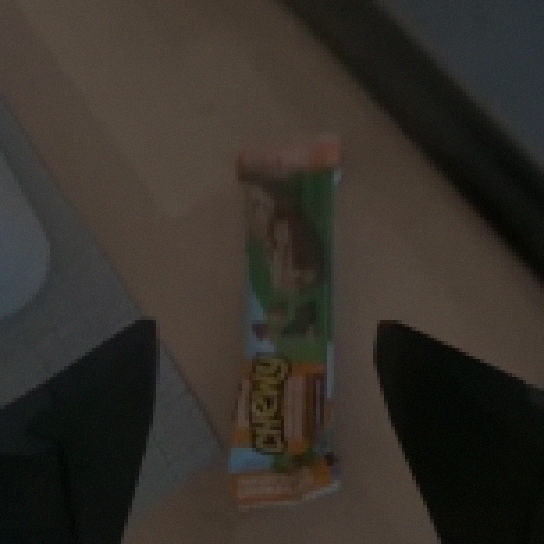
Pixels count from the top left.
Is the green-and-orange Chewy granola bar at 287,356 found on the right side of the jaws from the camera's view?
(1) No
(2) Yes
(2) Yes
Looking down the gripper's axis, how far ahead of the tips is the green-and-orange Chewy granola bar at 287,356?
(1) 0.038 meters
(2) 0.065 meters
(2) 0.065 meters
